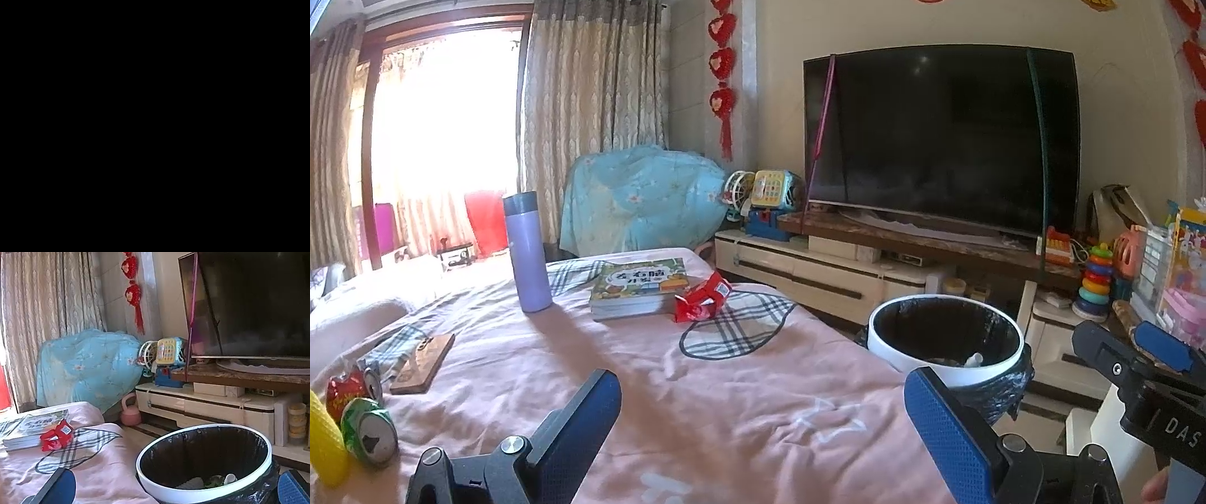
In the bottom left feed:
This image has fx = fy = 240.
Depth to the black liner near x=204, y=476, please. (Unit: metres) Roughly is fine. Format: JSON
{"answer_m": 0.4}
Depth to point x=142, y=363, please. (Unit: metres) Roughly is fine. Format: JSON
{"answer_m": 1.9}
Depth to point x=305, y=350, please. (Unit: metres) Roughly is fine. Format: JSON
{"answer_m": 1.0}
